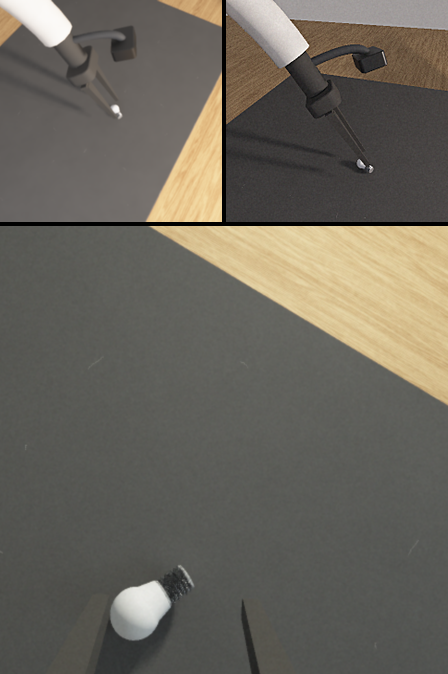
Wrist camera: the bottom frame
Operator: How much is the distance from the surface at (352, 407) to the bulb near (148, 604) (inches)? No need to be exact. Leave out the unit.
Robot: 6
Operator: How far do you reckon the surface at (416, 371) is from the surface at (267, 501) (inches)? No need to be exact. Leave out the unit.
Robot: 53
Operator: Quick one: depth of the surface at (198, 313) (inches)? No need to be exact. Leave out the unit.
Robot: 9
